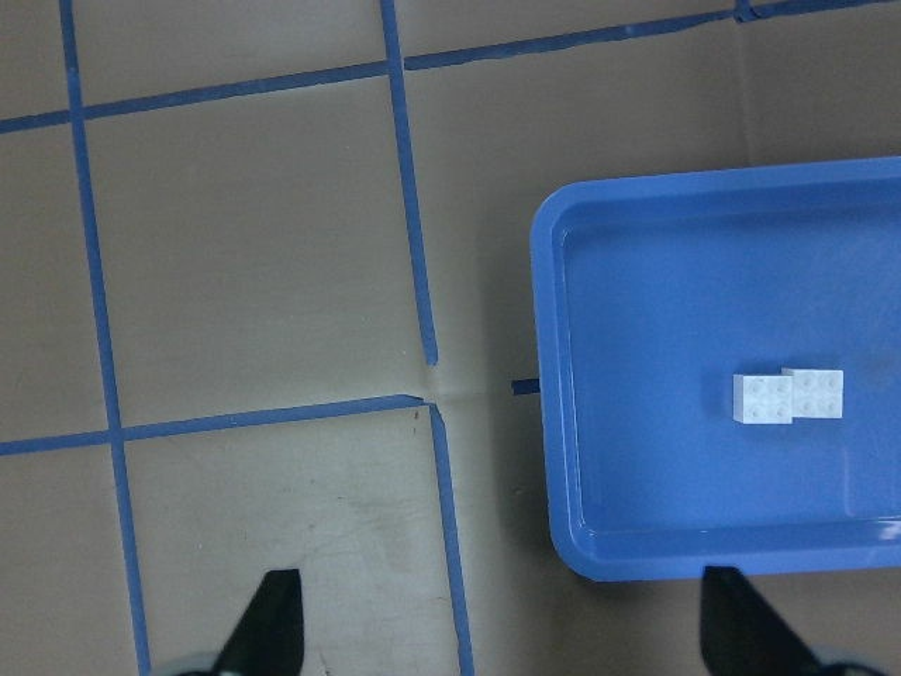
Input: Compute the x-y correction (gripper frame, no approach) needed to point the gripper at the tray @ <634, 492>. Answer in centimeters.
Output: 11.5 cm to the right / 8.2 cm down
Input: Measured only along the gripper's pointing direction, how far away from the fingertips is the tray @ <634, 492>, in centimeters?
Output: around 29.5 cm
